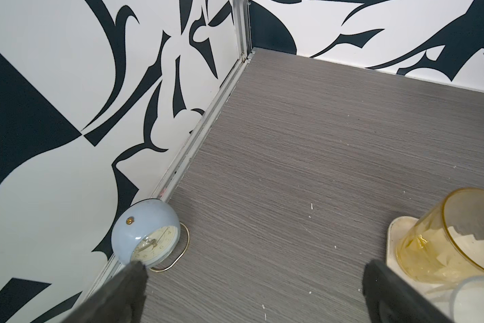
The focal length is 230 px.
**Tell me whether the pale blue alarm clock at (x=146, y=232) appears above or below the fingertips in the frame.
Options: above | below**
above

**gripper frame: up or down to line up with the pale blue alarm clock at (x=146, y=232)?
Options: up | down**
down

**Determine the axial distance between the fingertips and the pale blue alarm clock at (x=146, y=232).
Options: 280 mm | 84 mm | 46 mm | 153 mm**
153 mm

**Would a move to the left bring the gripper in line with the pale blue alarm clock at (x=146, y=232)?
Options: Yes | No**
Yes

